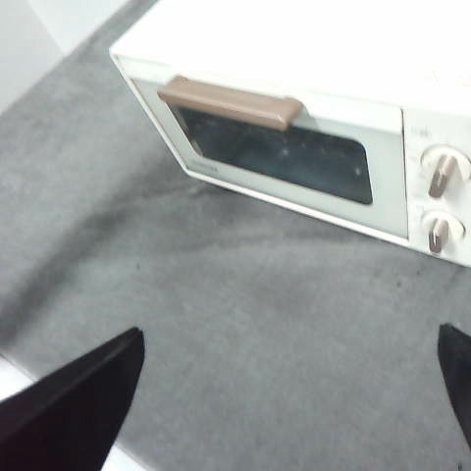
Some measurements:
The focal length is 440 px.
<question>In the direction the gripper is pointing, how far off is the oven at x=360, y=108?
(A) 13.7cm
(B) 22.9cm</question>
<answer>(B) 22.9cm</answer>
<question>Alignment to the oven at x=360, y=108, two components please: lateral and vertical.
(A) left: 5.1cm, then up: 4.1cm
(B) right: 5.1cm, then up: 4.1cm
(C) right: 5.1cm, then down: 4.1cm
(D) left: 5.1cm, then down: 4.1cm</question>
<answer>(B) right: 5.1cm, then up: 4.1cm</answer>
